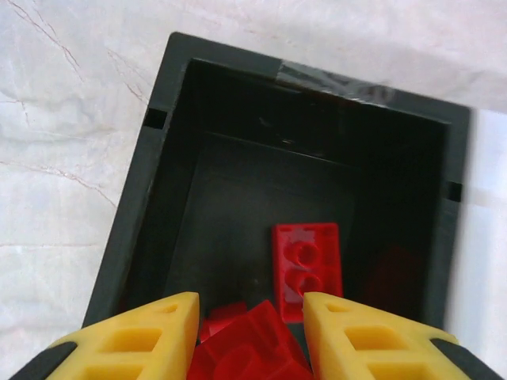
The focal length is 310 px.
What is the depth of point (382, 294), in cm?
12.8
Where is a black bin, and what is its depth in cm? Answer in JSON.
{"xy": [146, 206], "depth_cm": 10.2}
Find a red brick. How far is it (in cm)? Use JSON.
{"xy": [242, 355], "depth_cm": 9.4}
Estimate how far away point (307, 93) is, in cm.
11.2
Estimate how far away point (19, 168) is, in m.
0.18
